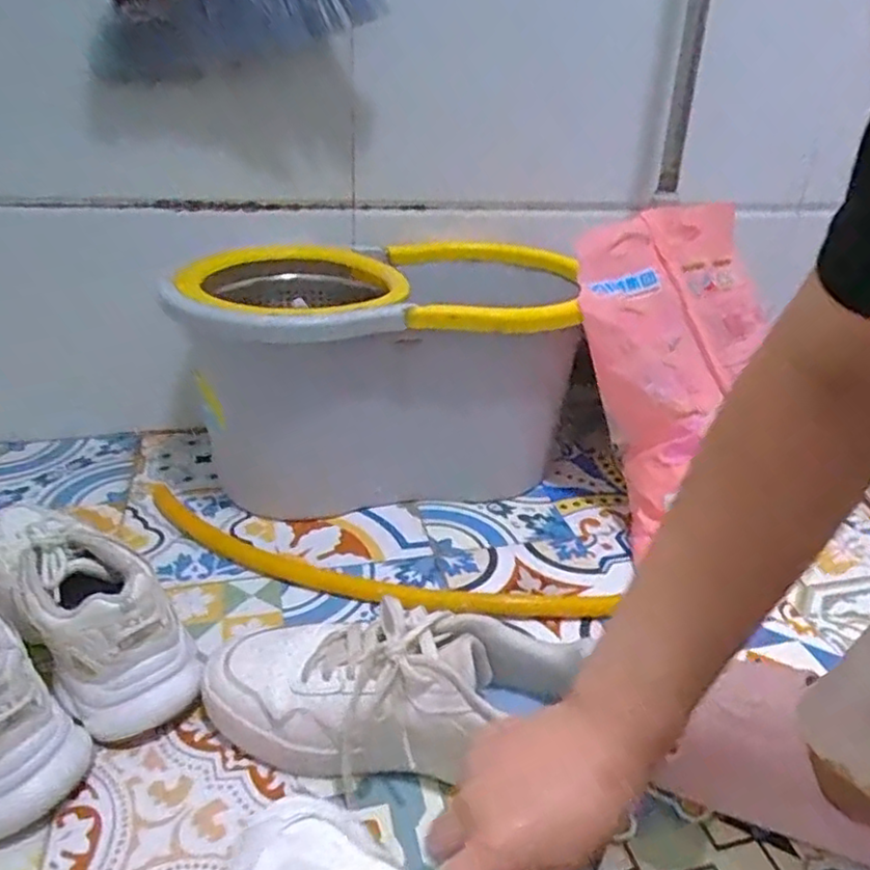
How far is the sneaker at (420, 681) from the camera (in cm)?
47.4
